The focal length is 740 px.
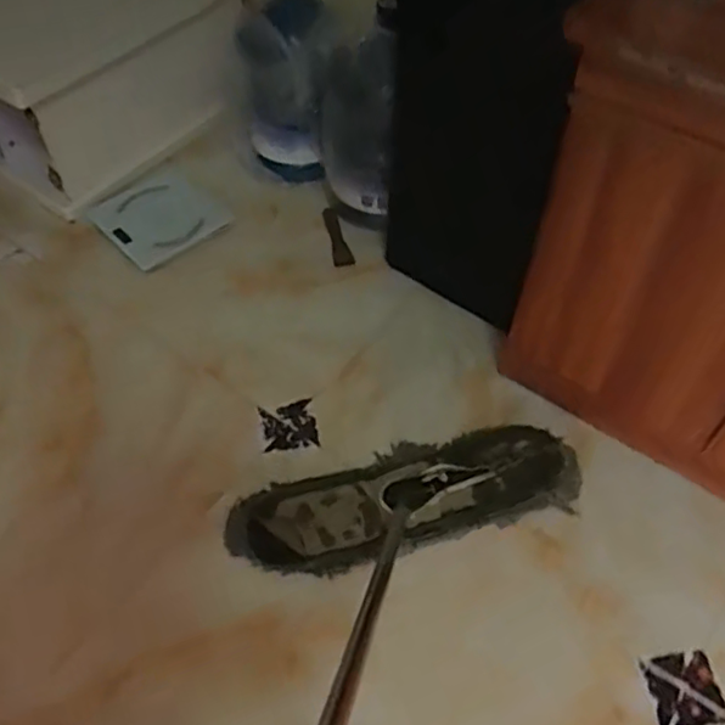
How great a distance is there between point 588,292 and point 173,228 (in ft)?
3.085

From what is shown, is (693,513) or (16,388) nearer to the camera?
(693,513)

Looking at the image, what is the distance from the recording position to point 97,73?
1581 mm

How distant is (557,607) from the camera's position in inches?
47.23

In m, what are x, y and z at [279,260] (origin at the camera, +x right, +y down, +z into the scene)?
(-0.187, -0.228, 1.658)

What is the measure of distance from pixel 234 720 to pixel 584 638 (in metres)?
0.557

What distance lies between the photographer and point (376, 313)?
1556 mm

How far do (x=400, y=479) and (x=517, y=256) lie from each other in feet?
2.039

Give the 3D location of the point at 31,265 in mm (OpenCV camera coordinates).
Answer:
(-743, -217, 1655)

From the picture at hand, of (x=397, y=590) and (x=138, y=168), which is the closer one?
(x=397, y=590)

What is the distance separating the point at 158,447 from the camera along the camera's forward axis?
1.376 m

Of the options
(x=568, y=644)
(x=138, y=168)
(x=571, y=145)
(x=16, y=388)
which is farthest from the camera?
(x=138, y=168)

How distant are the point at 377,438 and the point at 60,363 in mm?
663

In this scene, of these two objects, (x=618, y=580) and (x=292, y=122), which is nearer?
(x=618, y=580)

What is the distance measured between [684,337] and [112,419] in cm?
101.8

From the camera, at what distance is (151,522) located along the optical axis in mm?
1328

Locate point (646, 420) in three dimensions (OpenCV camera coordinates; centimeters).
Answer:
(49.3, 10.0, 128.1)

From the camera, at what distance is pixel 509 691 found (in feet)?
3.697

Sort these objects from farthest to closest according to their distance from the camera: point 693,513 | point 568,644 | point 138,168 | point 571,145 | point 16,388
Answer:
1. point 138,168
2. point 16,388
3. point 693,513
4. point 568,644
5. point 571,145

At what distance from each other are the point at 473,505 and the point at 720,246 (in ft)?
1.880

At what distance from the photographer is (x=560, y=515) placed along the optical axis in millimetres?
1270

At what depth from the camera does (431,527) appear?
1.254m

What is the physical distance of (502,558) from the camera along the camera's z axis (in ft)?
4.084
